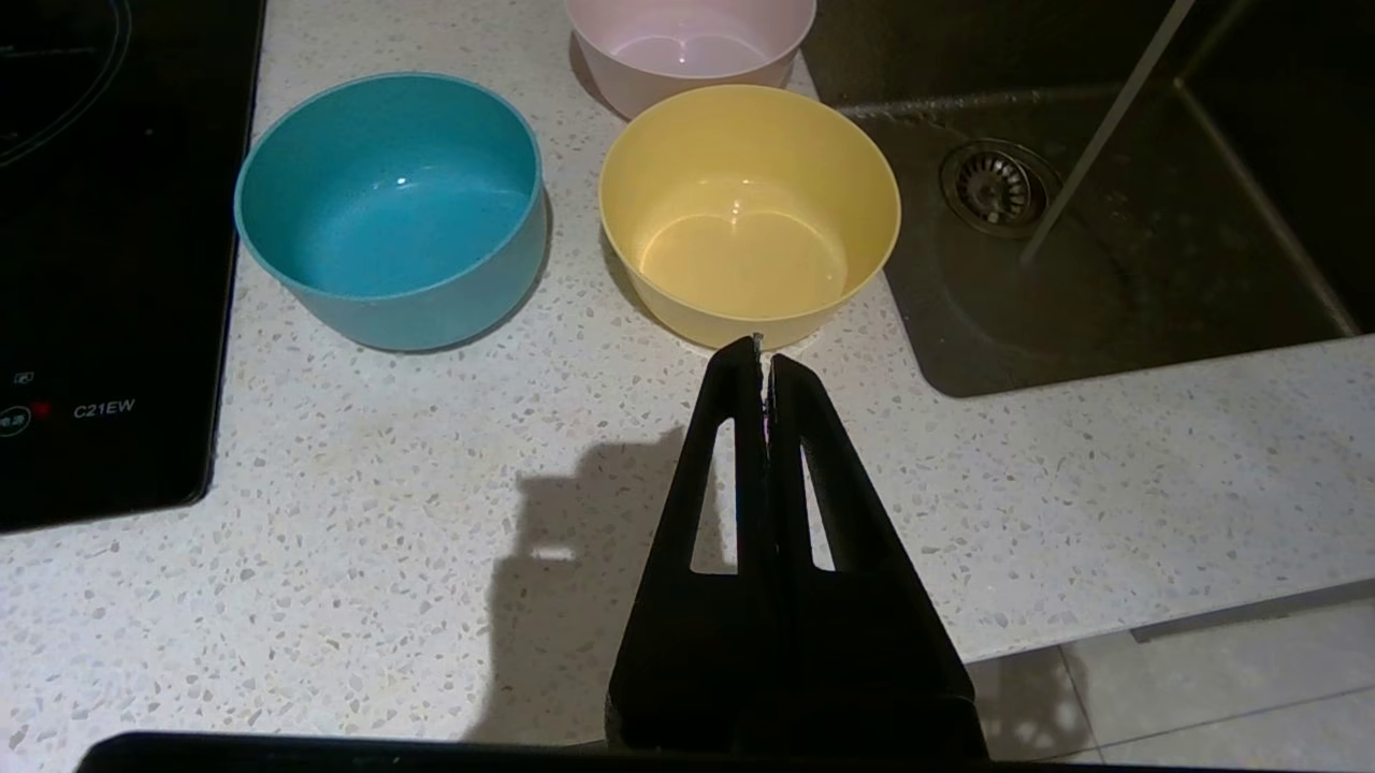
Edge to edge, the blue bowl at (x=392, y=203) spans 12 centimetres.
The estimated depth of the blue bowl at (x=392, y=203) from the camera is 33 centimetres.
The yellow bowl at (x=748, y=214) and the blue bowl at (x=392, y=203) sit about 17 centimetres from each other.
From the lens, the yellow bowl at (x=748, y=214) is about 34 centimetres away.
